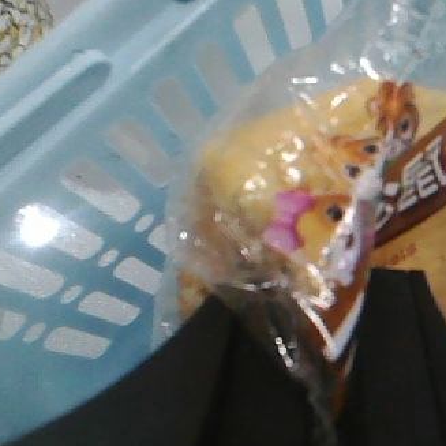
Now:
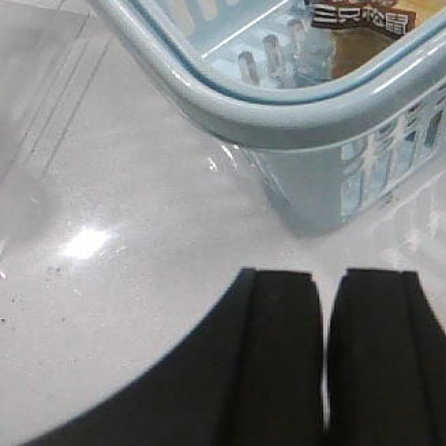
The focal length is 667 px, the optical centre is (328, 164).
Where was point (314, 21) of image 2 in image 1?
hidden
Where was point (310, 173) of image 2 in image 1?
out of view
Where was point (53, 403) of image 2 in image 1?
out of view
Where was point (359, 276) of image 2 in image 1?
on the gripper
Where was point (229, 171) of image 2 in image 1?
out of view
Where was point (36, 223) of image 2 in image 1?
out of view
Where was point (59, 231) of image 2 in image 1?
out of view
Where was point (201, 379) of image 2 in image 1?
on the gripper
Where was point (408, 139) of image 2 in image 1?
out of view
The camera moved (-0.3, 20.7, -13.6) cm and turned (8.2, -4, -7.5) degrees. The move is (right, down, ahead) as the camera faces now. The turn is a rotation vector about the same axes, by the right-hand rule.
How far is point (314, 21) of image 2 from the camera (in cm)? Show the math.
In image 1: hidden, so can't triangulate
Estimated depth: about 37.8 cm
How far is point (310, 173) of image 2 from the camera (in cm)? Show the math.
In image 1: out of view, so can't triangulate
Estimated depth: about 31.4 cm
